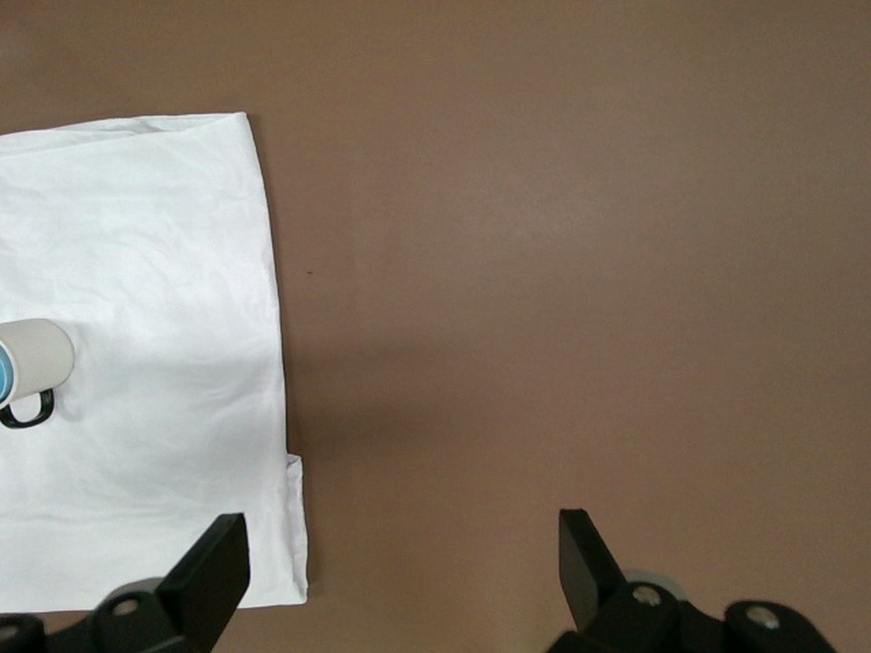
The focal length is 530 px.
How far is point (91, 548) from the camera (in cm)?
66.6
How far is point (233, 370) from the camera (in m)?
0.640
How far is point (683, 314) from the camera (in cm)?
61.0
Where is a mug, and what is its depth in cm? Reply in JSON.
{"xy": [37, 358], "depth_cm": 58.9}
